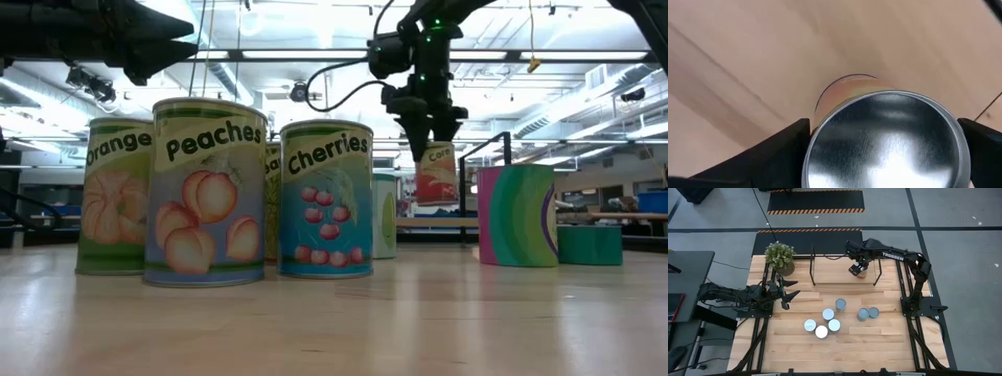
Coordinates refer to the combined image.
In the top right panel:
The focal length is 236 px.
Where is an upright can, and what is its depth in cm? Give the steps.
Pixel: (883, 154)
Endpoints: (808, 145), (967, 145)
Size in the image = 967 − 808 = 159 px
Actual size ≈ 6.3 cm
Distance from the camera = focal length × actual size ÷ size in the image = 236 × 6.3 ÷ 159 = 9.4 cm
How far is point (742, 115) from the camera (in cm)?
24.3
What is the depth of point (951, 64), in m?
0.226
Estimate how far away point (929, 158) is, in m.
0.092
